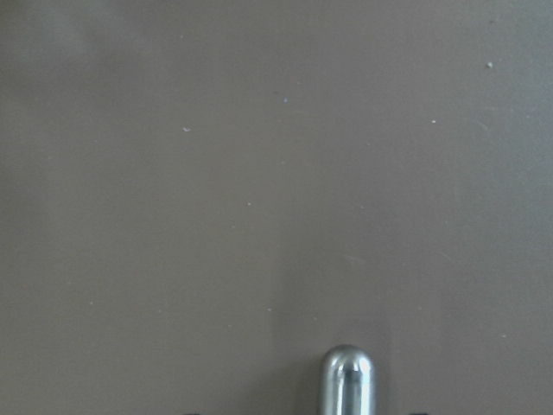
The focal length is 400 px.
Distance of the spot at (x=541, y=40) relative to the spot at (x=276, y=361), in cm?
around 20.9 cm

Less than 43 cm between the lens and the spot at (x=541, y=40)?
yes

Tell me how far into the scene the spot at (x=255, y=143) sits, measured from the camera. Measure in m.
around 0.200 m

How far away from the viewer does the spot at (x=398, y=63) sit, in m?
around 0.204 m

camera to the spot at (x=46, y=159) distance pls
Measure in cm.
around 20.0 cm

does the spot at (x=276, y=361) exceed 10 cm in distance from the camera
yes

